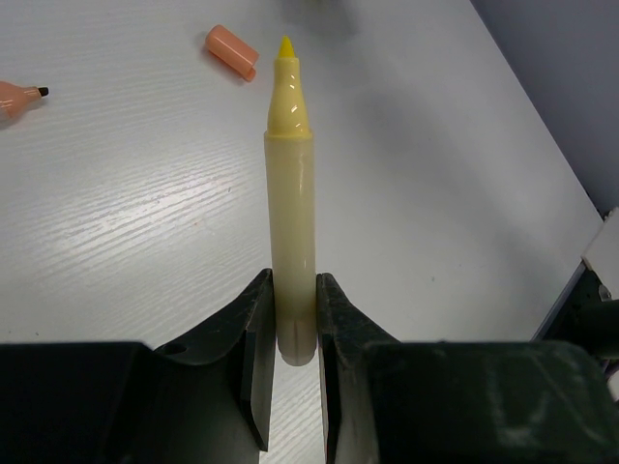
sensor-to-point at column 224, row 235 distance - 25.8 cm.
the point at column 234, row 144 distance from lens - 28.4 cm.
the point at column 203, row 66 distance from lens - 29.2 cm.
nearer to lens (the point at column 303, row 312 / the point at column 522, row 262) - The point at column 303, row 312.
